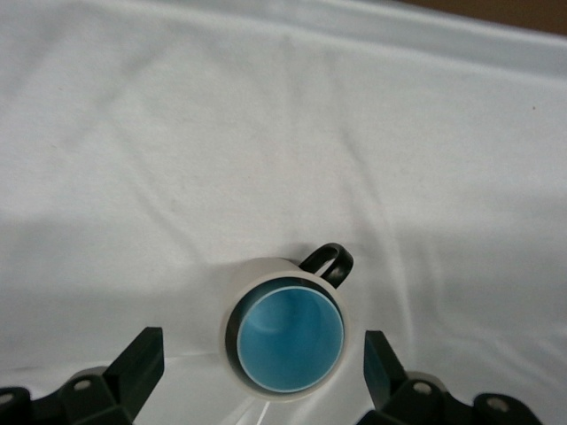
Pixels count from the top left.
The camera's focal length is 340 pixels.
**need to line up on the cloth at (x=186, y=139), how much each way
Use cm. Return JSON. Positive means left and up.**
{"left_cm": 7, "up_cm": 12}

**how far ahead along the gripper direction is the mug
Use cm. Return JSON.**
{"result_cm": 12}

**sideways move needed to align with the mug? Use cm. Return JSON. Use signs: + is left.**
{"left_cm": -1}

